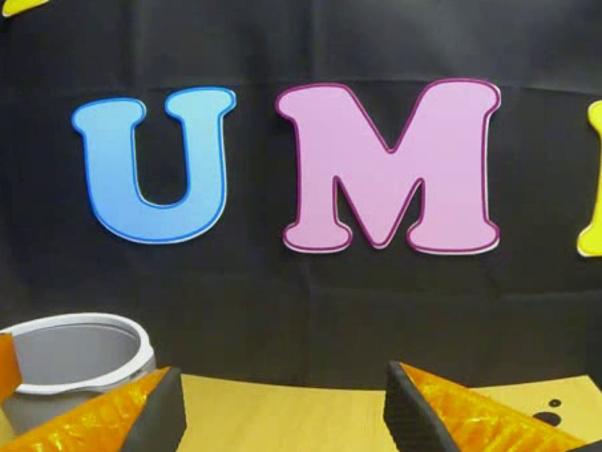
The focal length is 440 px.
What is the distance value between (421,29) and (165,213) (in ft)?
1.928

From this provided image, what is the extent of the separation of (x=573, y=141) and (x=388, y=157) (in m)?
0.334

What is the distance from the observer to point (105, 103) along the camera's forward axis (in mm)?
735

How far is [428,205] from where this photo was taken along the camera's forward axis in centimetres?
67.6

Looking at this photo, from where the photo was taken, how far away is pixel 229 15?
0.664 m

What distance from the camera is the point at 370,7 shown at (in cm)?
61.7

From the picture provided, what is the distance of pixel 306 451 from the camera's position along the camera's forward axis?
575mm

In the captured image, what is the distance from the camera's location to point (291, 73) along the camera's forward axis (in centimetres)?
67.1

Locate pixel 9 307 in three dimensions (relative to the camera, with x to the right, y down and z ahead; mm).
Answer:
(-715, 244, 861)

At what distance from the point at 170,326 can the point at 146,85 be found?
541 mm

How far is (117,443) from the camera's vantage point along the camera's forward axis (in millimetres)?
93

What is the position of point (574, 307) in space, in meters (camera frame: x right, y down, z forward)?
(0.518, 0.180, 0.670)

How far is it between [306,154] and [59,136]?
0.526 meters

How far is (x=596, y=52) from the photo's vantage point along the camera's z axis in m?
0.557

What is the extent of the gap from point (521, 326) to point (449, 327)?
142mm

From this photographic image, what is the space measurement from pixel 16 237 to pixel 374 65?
0.886 m

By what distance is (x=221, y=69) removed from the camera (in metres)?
0.689

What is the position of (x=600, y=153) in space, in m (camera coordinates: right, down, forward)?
(0.527, -0.133, 0.602)
